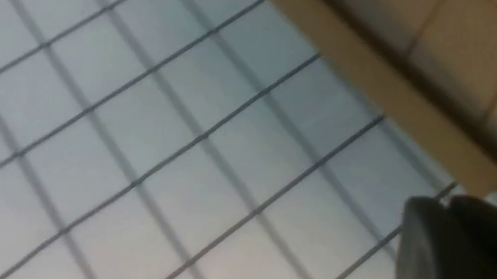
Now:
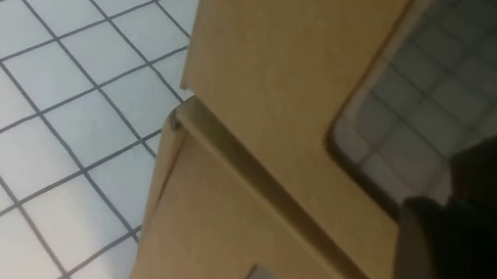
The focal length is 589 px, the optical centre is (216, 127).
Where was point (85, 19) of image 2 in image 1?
out of view
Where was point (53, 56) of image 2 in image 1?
out of view
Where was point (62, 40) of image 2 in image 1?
out of view
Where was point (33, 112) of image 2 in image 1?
out of view
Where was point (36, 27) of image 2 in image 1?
out of view
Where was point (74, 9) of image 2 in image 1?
out of view
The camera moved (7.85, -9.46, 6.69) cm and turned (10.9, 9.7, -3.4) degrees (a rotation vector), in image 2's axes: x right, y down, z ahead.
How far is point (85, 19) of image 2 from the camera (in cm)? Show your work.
In image 1: out of view, so can't triangulate
Depth by eye ≈ 43.4 cm
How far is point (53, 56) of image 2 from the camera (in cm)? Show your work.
In image 1: out of view, so can't triangulate
Depth by eye ≈ 40.7 cm
